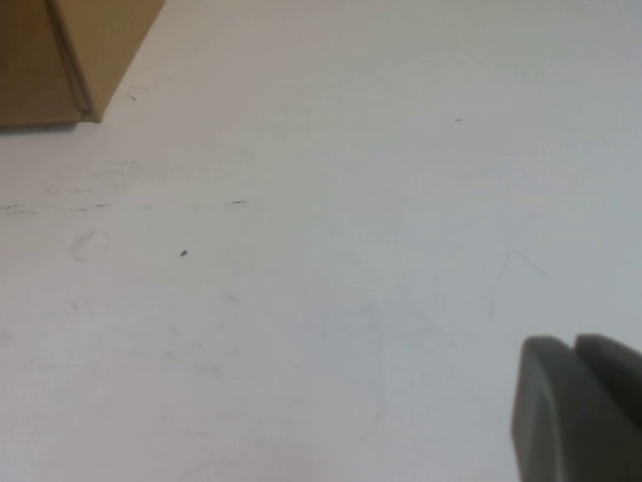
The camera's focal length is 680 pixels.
Query: distance from camera to pixel (571,111) (cm)? Number only.
Result: 43.9
Query: How far off is pixel (206,124) from the box seen at (73,32) (cm)? Number only.
Result: 9.9
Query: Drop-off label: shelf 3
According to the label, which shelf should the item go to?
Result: Shelf 3
Query: I want to know how far the box seen at (73,32) is from the camera. Use cm. Number only.
Result: 43.6
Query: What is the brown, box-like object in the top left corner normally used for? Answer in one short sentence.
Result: If it is a cardboard box, as it appears to be, it is normally used for storing or carrying things.
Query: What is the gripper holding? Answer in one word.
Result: Nothing
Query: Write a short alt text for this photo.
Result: Scuffed white surface with gripper fingers at the edge
